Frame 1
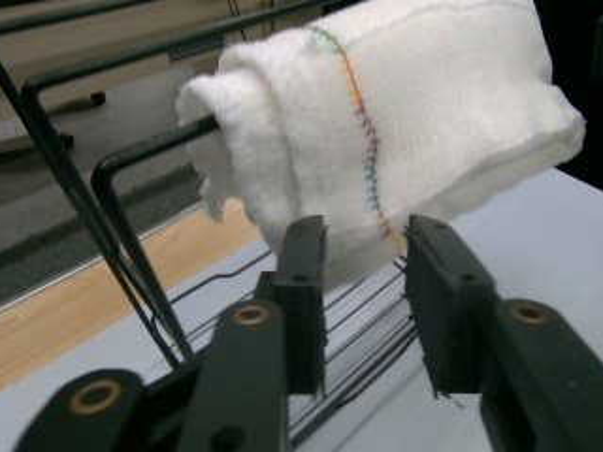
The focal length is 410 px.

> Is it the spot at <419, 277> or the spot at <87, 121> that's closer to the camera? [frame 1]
The spot at <419, 277>
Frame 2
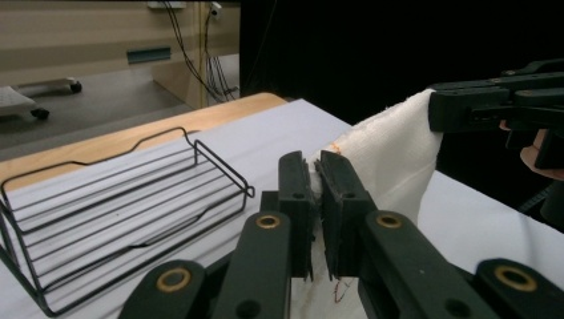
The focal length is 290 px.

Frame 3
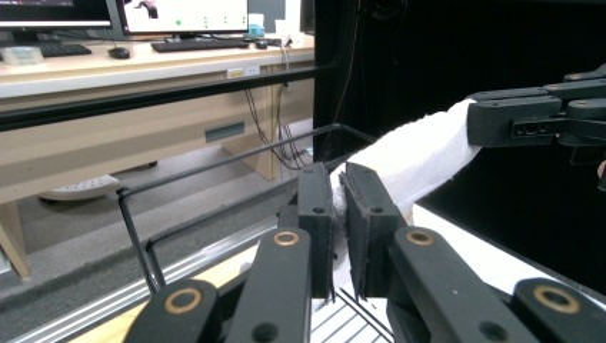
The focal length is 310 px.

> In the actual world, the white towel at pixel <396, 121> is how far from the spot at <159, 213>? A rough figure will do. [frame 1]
Roughly 52 inches
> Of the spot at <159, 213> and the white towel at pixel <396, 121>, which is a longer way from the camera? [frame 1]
The spot at <159, 213>
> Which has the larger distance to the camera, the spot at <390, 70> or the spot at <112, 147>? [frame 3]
The spot at <390, 70>
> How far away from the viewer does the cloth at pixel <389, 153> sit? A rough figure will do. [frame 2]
Roughly 6 inches
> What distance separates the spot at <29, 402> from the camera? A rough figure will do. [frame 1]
Roughly 13 inches
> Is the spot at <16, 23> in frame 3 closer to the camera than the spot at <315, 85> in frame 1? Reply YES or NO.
NO
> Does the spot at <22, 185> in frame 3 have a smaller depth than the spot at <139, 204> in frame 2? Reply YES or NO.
NO
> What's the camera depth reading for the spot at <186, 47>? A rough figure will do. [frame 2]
Roughly 59 inches
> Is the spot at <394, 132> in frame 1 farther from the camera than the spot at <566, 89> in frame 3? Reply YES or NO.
NO
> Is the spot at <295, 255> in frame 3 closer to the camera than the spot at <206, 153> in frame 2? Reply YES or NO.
YES
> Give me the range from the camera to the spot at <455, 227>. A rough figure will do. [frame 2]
Roughly 15 inches
